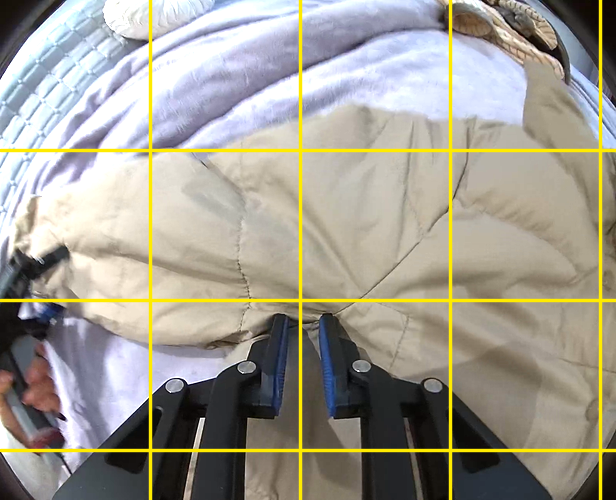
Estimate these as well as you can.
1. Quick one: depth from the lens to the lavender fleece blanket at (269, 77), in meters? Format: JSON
{"result_m": 0.218}
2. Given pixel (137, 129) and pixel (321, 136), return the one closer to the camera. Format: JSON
{"result": "pixel (321, 136)"}
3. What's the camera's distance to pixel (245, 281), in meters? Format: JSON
{"result_m": 0.126}
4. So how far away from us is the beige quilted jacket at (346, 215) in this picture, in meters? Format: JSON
{"result_m": 0.128}
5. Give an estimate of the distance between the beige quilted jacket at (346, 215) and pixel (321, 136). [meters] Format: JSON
{"result_m": 0.059}
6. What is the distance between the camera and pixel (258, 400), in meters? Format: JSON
{"result_m": 0.067}
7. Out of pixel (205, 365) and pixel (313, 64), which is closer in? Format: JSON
{"result": "pixel (205, 365)"}
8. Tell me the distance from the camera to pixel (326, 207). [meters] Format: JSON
{"result_m": 0.129}
